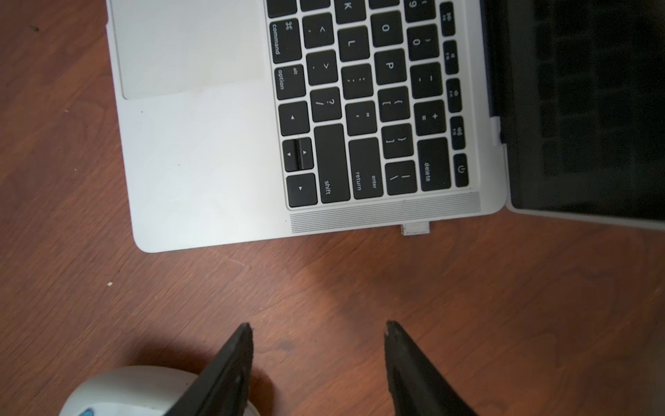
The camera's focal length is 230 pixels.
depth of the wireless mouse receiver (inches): 5.4
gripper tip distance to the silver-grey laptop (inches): 4.6
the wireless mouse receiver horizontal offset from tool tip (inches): right by 2.1
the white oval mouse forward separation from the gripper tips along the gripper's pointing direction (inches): 0.3
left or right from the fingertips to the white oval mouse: left
